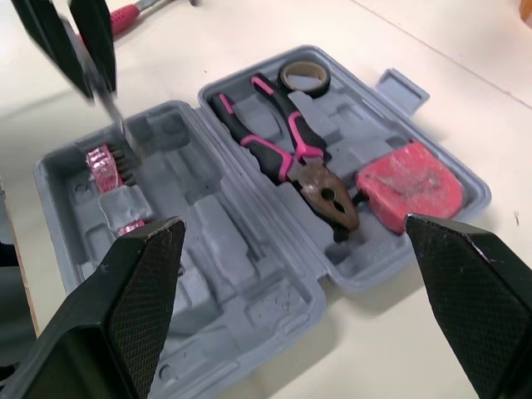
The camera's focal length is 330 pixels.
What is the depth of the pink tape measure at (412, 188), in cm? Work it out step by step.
Actual span: about 5.6 cm
Edge pixels: (375, 213), (445, 167)
Span in pixels = sqrt((445 - 375)^2 + (213 - 167)^2) = 84 px
Depth = focal length * actual span / span in pixels = 330 * 5.6 / 84 = 22.0 cm
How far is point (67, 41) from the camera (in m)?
0.161
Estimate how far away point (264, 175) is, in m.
0.219
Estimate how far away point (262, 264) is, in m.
0.187
